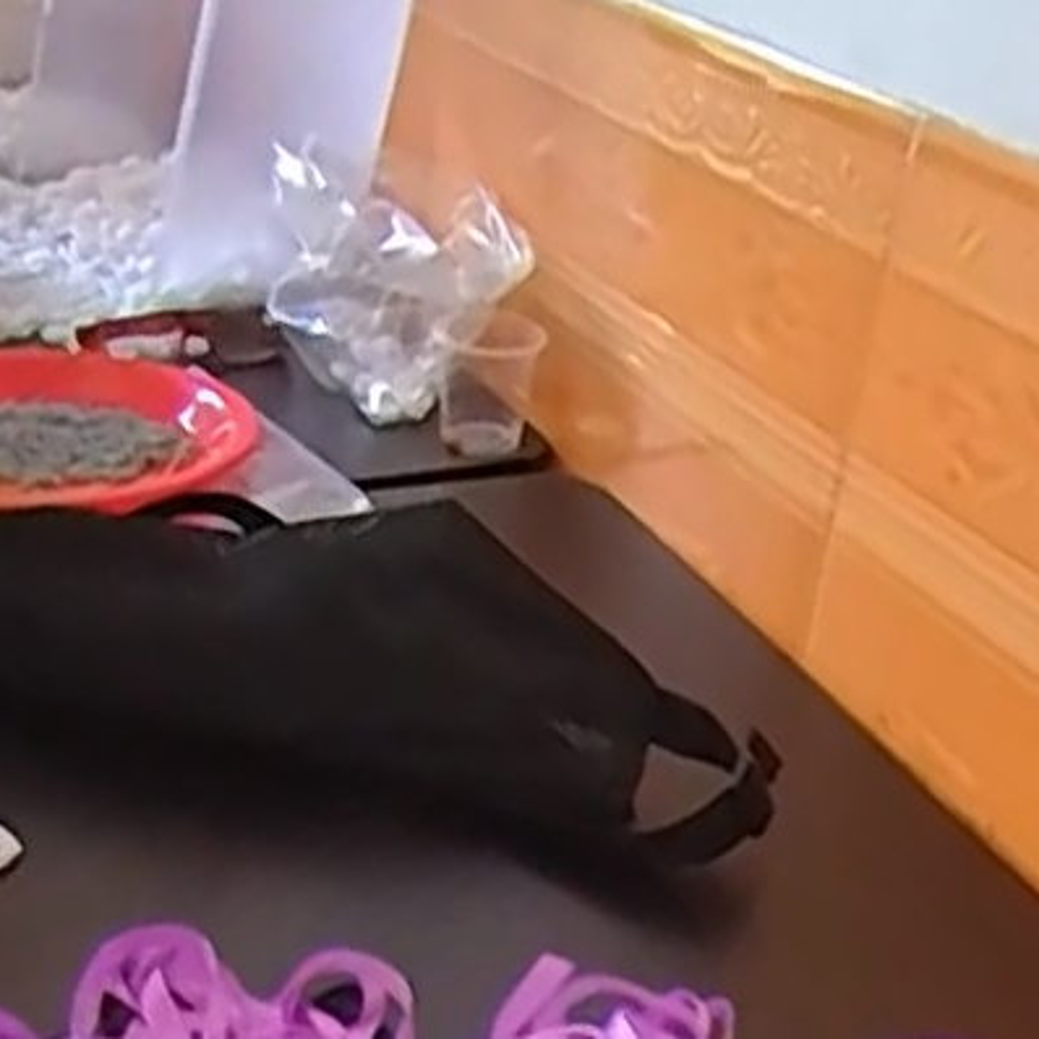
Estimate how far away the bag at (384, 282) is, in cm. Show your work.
Edge pixels: (276, 146), (421, 419)
Real size ≈ 18.4 cm
Apparent size = √((421 − 276)² + (419 − 146)²) = 309 px
Focal length ≈ 1770 px
Distance from the camera = focal length × real size / apparent size = 1770 × 18.4 / 309 = 105.4 cm
